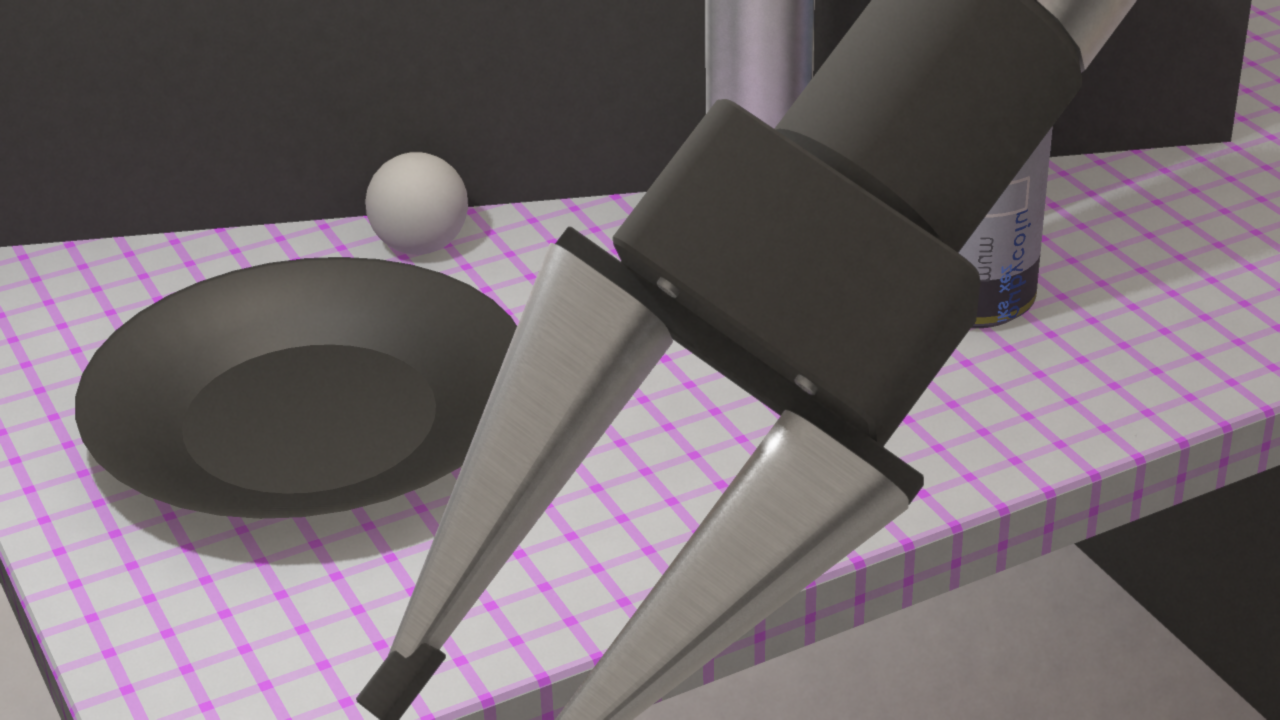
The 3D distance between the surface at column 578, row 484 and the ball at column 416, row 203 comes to 0.167 meters.
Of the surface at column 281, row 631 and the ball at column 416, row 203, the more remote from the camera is the ball at column 416, row 203.
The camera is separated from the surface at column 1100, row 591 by 2.104 meters.
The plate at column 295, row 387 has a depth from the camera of 0.857 meters.
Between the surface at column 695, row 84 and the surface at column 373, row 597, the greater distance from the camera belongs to the surface at column 695, row 84.
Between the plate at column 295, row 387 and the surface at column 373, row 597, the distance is 0.127 meters.
